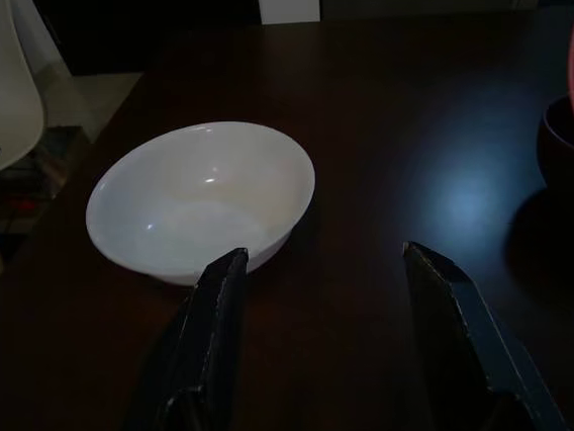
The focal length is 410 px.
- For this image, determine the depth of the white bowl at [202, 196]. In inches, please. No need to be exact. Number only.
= 12
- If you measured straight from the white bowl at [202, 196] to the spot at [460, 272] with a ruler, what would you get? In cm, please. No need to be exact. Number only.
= 25
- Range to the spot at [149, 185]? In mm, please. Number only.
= 305
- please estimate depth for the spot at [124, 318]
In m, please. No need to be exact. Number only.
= 0.25
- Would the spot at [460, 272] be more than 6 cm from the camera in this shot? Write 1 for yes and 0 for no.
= 1
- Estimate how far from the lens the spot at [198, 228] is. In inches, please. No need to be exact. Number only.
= 12
